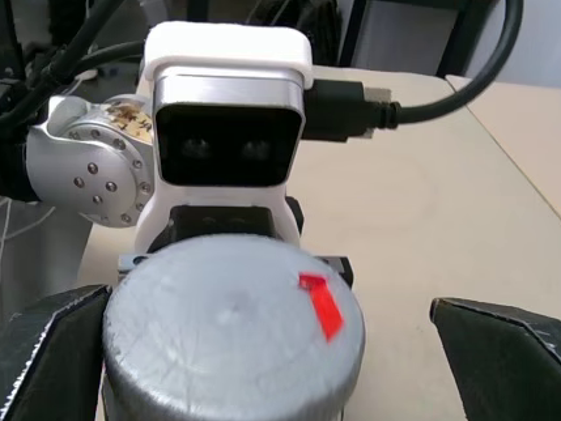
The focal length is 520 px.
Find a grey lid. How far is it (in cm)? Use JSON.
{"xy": [222, 364], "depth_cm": 8.1}
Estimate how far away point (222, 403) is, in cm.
7.7
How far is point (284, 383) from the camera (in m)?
0.08
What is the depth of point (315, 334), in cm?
8.6
